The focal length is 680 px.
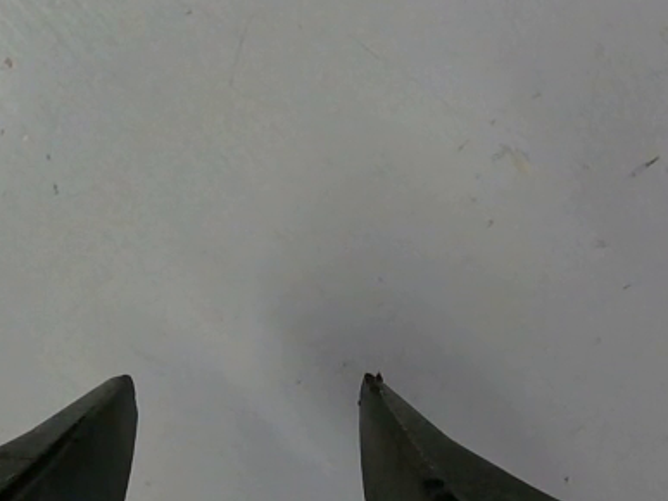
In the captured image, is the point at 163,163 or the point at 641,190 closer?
the point at 163,163

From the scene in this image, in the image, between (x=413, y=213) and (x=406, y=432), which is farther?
(x=413, y=213)

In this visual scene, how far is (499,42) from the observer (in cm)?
22.5

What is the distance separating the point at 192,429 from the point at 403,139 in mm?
126

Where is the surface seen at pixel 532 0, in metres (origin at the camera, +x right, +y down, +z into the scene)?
(0.061, -0.077, 0.224)

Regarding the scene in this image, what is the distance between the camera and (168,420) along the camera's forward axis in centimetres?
24.0

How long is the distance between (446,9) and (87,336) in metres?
0.158

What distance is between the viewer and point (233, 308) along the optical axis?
0.765 ft

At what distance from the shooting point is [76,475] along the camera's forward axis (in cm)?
10.0

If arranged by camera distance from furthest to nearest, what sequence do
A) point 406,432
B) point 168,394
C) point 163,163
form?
1. point 168,394
2. point 163,163
3. point 406,432

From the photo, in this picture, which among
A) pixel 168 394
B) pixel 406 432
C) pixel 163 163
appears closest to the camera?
pixel 406 432

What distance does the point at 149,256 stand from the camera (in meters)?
0.224

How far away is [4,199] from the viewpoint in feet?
0.694

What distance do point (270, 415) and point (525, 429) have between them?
99 millimetres

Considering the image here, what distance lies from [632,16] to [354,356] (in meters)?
0.142

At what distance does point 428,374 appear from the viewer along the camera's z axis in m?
0.252

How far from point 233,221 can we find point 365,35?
0.234 ft

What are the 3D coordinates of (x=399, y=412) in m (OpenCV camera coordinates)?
(0.012, 0.029, 0.122)

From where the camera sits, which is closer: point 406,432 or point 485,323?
point 406,432

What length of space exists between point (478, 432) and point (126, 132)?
0.169 meters

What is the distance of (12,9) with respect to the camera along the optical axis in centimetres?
19.9

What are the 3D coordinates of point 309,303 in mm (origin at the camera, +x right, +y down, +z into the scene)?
(-9, 19, 237)

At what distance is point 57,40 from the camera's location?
20.3 cm
